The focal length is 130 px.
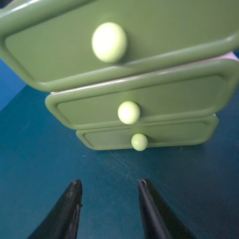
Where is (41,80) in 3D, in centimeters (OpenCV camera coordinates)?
(-7.6, -3.5, 12.1)

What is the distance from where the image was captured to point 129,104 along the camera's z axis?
0.138 meters

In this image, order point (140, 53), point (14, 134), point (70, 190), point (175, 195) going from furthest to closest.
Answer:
point (14, 134), point (175, 195), point (140, 53), point (70, 190)

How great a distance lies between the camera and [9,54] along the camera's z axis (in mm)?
100

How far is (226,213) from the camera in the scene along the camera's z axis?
175 millimetres

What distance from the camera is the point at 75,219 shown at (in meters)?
0.080

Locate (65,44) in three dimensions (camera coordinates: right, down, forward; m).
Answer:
(-0.041, -0.053, 0.096)

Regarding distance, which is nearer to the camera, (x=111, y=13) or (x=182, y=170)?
(x=111, y=13)

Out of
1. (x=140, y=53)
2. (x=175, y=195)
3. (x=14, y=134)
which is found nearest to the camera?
(x=140, y=53)

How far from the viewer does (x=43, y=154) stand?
0.285 m

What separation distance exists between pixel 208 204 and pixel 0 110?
62.0 cm

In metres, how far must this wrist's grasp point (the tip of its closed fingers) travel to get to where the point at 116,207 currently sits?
0.127

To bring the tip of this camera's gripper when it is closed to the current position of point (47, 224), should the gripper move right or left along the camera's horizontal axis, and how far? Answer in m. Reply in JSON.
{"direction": "left", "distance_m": 0.024}

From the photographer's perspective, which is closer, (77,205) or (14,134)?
(77,205)

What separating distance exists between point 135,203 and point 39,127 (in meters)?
0.292

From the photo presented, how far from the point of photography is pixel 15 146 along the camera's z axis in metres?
0.320

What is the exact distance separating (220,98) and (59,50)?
0.486ft

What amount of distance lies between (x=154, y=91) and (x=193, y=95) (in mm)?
36

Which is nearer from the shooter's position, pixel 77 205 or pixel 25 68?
pixel 77 205

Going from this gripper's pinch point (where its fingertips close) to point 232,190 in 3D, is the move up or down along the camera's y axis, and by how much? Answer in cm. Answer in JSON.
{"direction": "down", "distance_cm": 3.4}

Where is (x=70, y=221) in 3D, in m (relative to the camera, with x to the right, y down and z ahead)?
(-0.028, 0.055, 0.075)

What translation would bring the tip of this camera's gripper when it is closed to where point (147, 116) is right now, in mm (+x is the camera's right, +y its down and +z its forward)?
(41, -53, 64)

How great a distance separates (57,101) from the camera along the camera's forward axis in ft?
0.461

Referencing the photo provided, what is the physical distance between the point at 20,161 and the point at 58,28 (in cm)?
31.1

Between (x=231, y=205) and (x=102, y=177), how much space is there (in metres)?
0.171

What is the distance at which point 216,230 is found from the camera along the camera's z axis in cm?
16.8

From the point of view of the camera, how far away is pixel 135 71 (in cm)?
11.4
